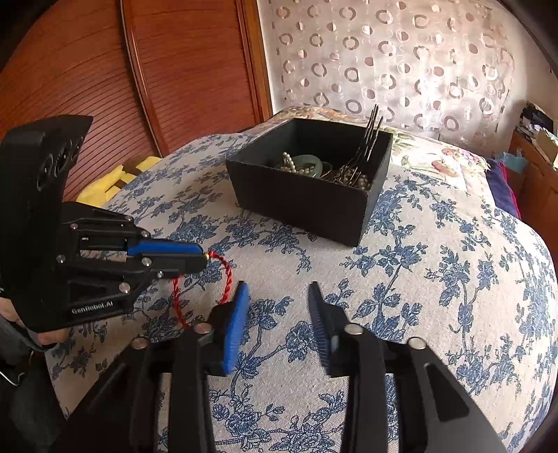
Q: What's the camera's distance to the point at (180, 175), in centimeters? No need to be exact.
A: About 30 cm.
Q: Now find how far the point at (446, 124) is from the point at (180, 175). Report lengths in centimeters. No need to be exact.
A: About 207 cm.
Q: checking depth order, the point at (216, 232) or the point at (446, 124) nearer the camera?
A: The point at (216, 232).
